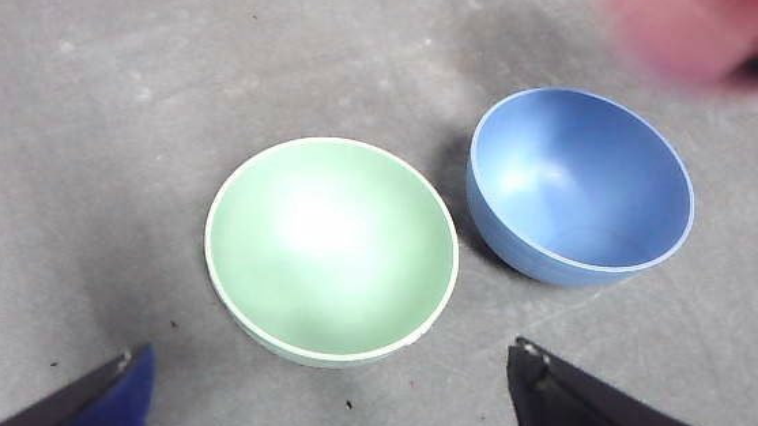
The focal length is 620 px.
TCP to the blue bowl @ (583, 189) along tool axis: 33.8 centimetres
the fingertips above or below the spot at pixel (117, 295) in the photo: below
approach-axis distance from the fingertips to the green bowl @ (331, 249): 28.8 centimetres
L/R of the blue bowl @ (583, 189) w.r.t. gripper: right
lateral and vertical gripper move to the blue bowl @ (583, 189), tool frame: 19.0 centimetres right, then 6.0 centimetres down
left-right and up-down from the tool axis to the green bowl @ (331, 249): 0.1 centimetres left, then 8.9 centimetres down
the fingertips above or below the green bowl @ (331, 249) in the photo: below
